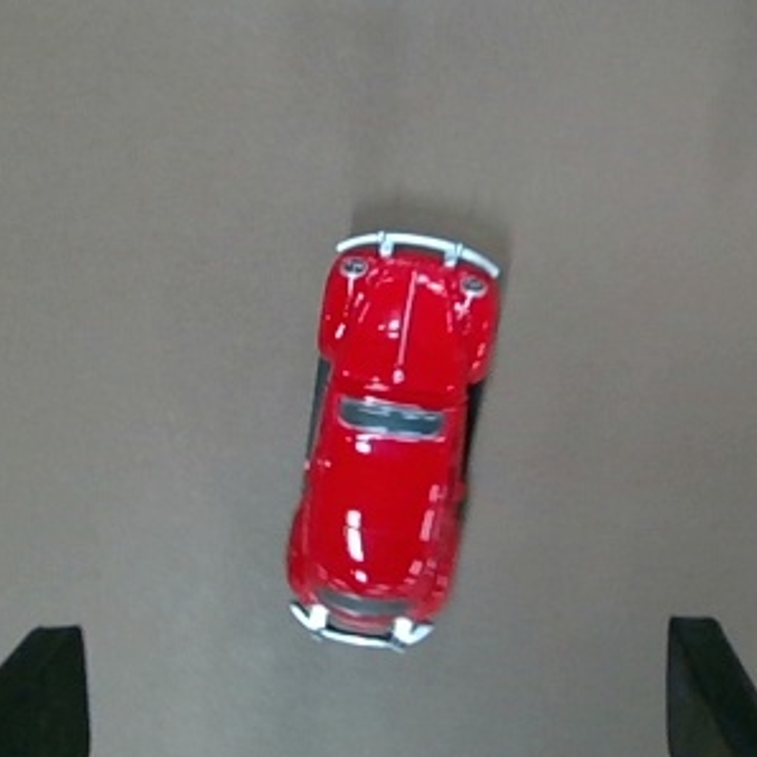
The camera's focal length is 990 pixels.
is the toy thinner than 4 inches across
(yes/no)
yes

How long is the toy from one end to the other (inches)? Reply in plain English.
Around 4.6 inches long.

